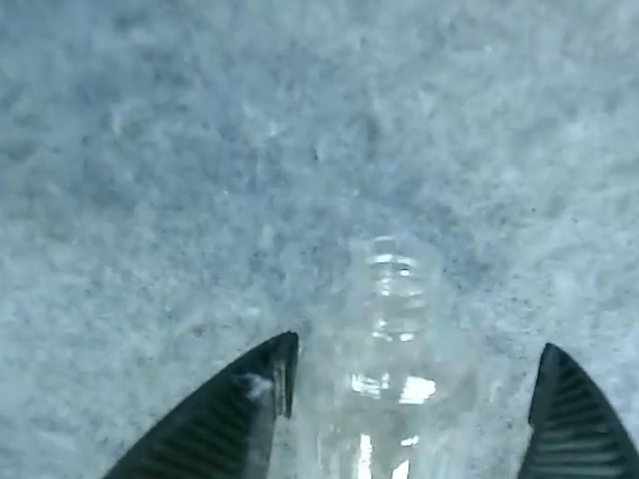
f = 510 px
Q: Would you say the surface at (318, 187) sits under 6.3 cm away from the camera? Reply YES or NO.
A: NO
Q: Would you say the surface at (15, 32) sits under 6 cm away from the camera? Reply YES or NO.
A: NO
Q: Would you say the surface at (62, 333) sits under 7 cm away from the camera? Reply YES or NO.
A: NO
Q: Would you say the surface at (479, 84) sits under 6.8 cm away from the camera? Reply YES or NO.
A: NO
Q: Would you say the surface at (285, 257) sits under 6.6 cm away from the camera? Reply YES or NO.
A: NO
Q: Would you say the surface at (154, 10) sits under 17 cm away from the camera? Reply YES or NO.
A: YES
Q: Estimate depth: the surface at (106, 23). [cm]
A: 11.2 cm
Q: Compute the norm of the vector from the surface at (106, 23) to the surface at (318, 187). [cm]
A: 5.6 cm
